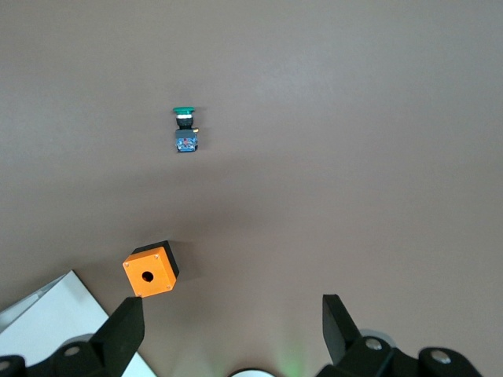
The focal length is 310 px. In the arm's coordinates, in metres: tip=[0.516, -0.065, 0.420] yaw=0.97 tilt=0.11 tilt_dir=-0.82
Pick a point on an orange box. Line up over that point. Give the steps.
Orange box: pixel (151, 269)
Spot straight below the gripper: (250, 171)
Gap right in the image ≈ -0.185 m
Gap up in the image ≈ -0.169 m
Image right, in the arm's axes = (cos(yaw), sin(yaw)) = (cos(0.97), sin(0.97)) = (0.565, 0.825)
Image up, in the arm's axes = (-sin(yaw), cos(yaw)) = (-0.825, 0.565)
Move = gap right * image right + gap up * image up = -0.185 * (0.565, 0.825) + (-0.169) * (-0.825, 0.565) = (0.035, -0.248) m
Goal = tip + move = (0.516, -0.065) + (0.035, -0.248) = (0.551, -0.313) m
Length of the move = sqrt(0.035^2 + (-0.248)^2) = 0.250 m
Already lined up (within 0.02 m)? 0.250 >= 0.02, so no
